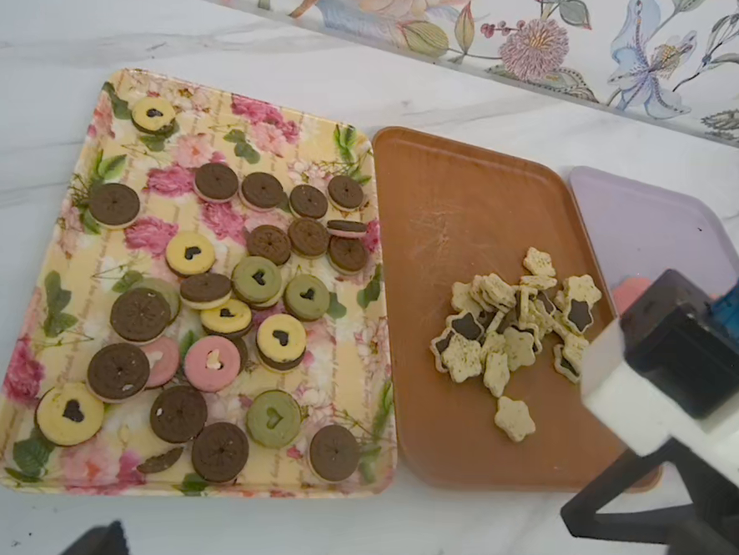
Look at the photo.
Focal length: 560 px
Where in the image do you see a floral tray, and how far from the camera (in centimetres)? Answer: (92, 464), 29cm
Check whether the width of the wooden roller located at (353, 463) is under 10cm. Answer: No wooden roller in view, so I can't say.
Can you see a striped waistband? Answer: nope
